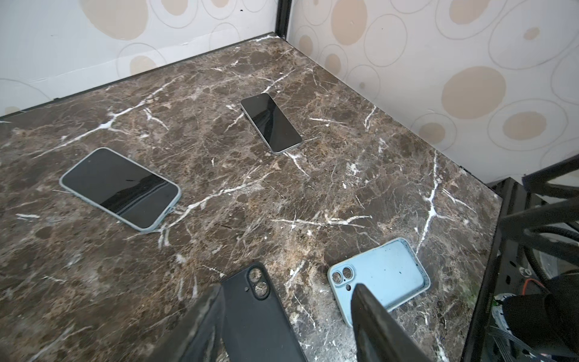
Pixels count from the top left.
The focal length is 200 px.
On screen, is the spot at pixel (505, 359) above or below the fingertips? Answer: below
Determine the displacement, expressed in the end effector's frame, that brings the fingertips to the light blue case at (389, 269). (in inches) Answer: right: 6.2, down: 6.3, forward: 6.1
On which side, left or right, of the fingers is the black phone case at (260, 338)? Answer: left
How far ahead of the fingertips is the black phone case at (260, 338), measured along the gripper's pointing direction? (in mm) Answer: 73
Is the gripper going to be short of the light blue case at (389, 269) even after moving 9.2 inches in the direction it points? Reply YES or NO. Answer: NO
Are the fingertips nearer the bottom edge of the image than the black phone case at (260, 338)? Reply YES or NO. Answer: NO
